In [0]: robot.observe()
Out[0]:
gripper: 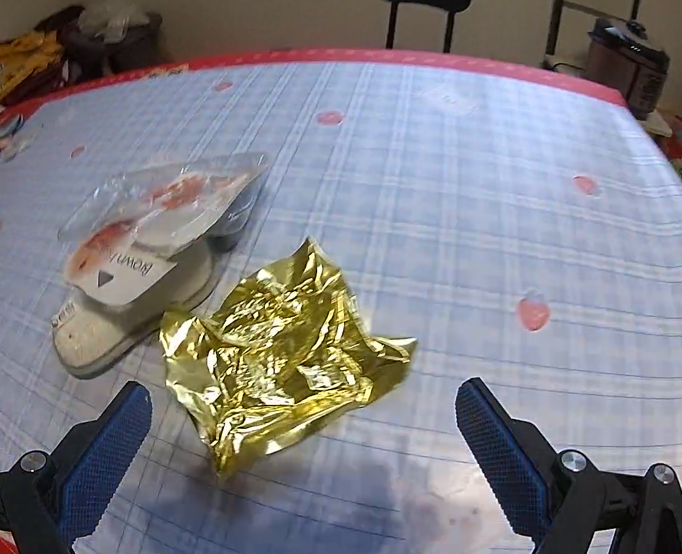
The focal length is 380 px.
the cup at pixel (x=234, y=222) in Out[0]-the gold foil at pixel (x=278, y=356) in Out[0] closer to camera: gold foil
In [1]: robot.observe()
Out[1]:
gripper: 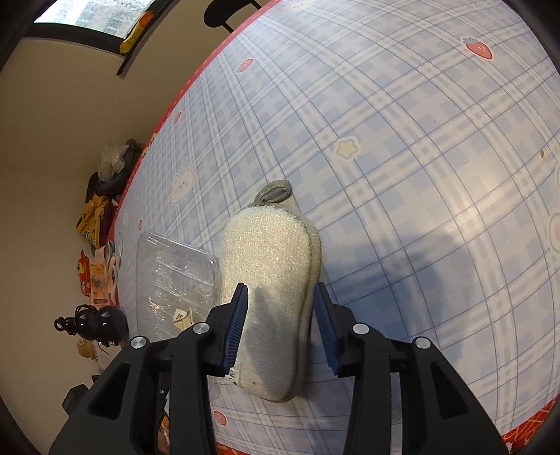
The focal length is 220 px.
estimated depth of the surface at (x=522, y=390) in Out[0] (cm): 21.1
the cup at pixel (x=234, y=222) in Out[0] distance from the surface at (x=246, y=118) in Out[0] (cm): 19.1
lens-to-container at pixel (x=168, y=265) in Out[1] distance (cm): 27.6
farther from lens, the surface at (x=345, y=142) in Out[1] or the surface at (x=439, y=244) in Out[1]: surface at (x=345, y=142) in Out[1]
